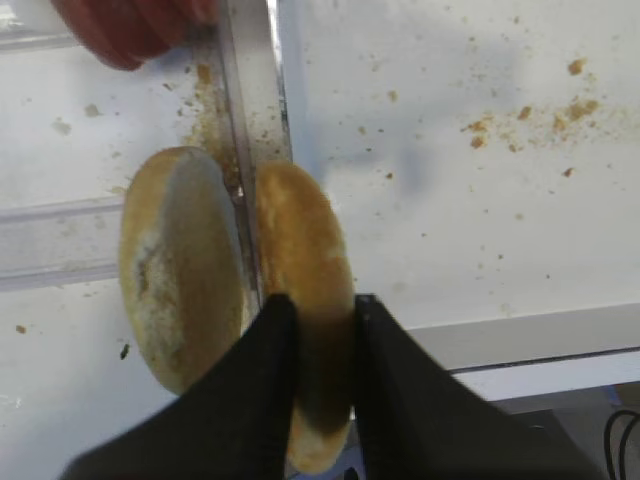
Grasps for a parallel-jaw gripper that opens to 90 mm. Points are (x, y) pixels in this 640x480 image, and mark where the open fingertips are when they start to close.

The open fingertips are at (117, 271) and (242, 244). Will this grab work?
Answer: Yes

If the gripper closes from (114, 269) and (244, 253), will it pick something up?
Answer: Yes

